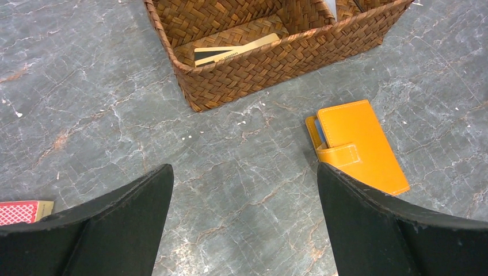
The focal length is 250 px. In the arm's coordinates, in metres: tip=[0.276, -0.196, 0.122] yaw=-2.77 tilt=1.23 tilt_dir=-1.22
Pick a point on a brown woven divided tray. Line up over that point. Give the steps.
Brown woven divided tray: pixel (194, 23)
Going straight down, the gripper lands at: (240, 193)
Error right in the picture ≈ -0.052 m
Error up in the picture ≈ 0.182 m
Picture right, in the arm's axes = (cos(yaw), sin(yaw)) = (cos(-2.77), sin(-2.77)) = (-0.932, -0.363)
Picture up, in the arm's axes = (-sin(yaw), cos(yaw)) = (0.363, -0.932)
Move = error right × picture right + error up × picture up = -0.052 × (-0.932, -0.363) + 0.182 × (0.363, -0.932) = (0.115, -0.151) m
Target = tip + move = (0.276, -0.196) + (0.115, -0.151) = (0.391, -0.347) m
Distance to move = √(0.115² + (-0.151)²) = 0.190 m
Lined up before moving (within 0.02 m)? 0.190 ≥ 0.02, so no
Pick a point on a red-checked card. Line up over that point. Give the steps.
Red-checked card: pixel (27, 212)
Going straight down, the gripper lands at: (240, 193)
Error right in the picture ≈ -0.187 m
Error up in the picture ≈ -0.018 m
Picture right, in the arm's axes = (cos(yaw), sin(yaw)) = (cos(-2.77), sin(-2.77)) = (-0.932, -0.363)
Picture up, in the arm's axes = (-sin(yaw), cos(yaw)) = (0.363, -0.932)
Move = error right × picture right + error up × picture up = -0.187 × (-0.932, -0.363) + (-0.018) × (0.363, -0.932) = (0.168, 0.085) m
Target = tip + move = (0.276, -0.196) + (0.168, 0.085) = (0.444, -0.111) m
Distance to move = √(0.168² + 0.085²) = 0.188 m
Lined up before moving (within 0.02 m)? 0.188 ≥ 0.02, so no
